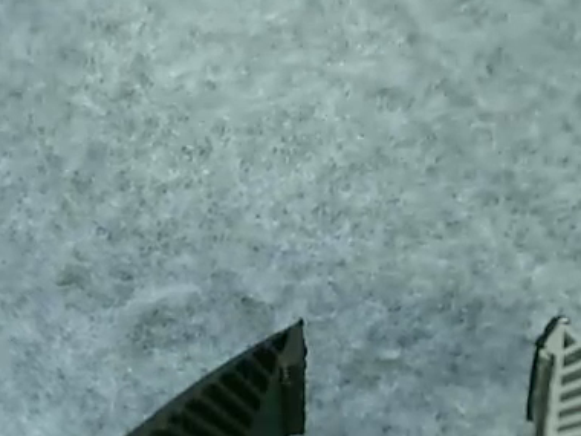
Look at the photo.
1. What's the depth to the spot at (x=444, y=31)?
~5.4 inches.
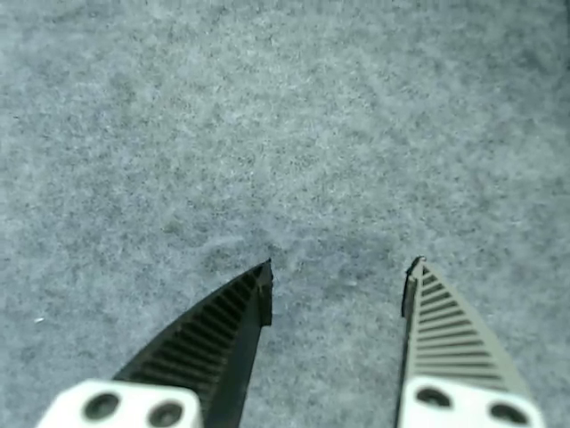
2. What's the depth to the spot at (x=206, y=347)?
~3.7 inches.
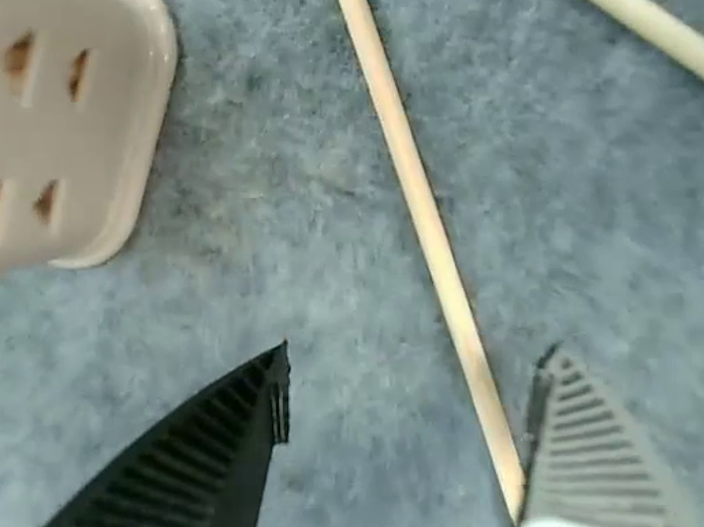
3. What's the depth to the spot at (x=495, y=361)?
~5.5 inches.
